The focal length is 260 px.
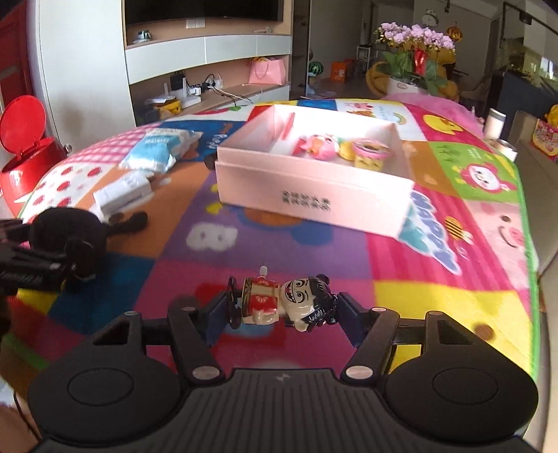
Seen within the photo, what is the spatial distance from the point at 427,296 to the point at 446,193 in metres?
0.244

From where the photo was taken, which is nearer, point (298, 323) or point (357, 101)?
point (298, 323)

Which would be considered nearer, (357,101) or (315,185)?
(315,185)

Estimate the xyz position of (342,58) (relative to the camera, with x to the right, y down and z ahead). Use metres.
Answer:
(1.094, -3.224, 3.847)

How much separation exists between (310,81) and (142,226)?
3.066 m

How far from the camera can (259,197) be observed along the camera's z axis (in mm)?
271

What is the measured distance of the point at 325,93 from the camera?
277.9 centimetres

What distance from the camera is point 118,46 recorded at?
79.4 centimetres

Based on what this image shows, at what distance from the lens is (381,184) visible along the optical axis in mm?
223

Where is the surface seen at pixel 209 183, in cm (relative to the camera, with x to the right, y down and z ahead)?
(-9.7, -6.8, 32.7)

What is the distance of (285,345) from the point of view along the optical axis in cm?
17.3

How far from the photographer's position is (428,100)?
684 millimetres

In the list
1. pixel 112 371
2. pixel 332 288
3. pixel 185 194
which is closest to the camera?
pixel 112 371

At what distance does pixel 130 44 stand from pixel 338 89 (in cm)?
284.5

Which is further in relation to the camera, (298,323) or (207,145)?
(207,145)

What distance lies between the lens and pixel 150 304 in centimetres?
19.1

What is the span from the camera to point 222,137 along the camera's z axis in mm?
448

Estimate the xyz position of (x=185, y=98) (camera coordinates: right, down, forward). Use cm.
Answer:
(-68.0, -95.5, 154.8)

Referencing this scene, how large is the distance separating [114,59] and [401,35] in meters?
1.363

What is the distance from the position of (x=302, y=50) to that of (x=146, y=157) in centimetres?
265.9

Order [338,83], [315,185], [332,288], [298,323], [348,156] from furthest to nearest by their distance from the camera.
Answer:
[338,83] → [348,156] → [315,185] → [332,288] → [298,323]

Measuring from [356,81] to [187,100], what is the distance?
336.9 cm

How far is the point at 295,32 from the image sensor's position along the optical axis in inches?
79.45
